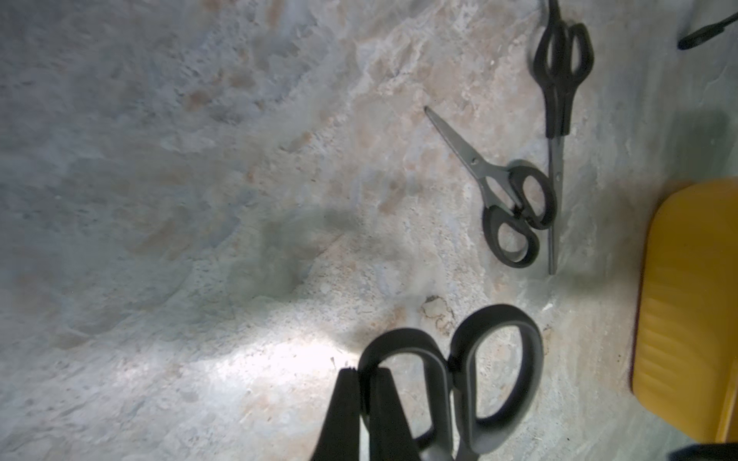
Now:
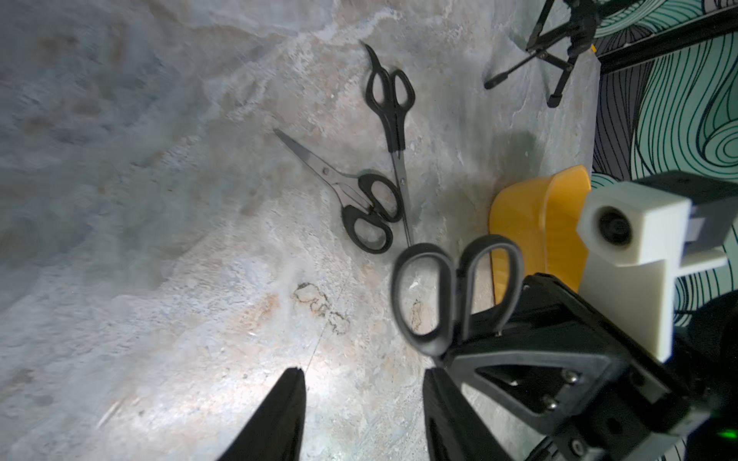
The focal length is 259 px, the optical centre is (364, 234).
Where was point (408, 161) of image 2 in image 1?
[567, 149]
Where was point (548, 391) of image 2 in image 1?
out of view
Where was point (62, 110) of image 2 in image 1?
[219, 83]
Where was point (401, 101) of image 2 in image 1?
[574, 69]
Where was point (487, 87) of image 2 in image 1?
[683, 46]
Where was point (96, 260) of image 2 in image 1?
[241, 256]
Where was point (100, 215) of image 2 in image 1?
[247, 207]
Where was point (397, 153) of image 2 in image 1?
[556, 139]
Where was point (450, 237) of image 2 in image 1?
[598, 250]
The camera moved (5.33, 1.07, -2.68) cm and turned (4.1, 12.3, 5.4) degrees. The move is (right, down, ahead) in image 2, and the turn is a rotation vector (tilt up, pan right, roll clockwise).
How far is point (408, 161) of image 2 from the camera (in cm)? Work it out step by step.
Match in image 1: (567, 149)
Lens distortion: small
Without the rotation = (567, 149) rotated by (-4.1, -12.3, -5.4) degrees = (480, 165)
Shift in x = 480 − 408 = 72 px
Pixels from centre = 480 − 364 = 116 px
Depth = (focal length × move right − pixels from centre × move ahead) ÷ shift = (259 × 5.33 − 116 × (-2.68)) ÷ 72 = (1380.47 − (-310.88)) ÷ 72 = 1691.35 ÷ 72 = 23.5 cm
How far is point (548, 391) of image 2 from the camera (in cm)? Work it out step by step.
Match in image 1: out of view, so can't triangulate
Estimated depth ≈ 15.0 cm
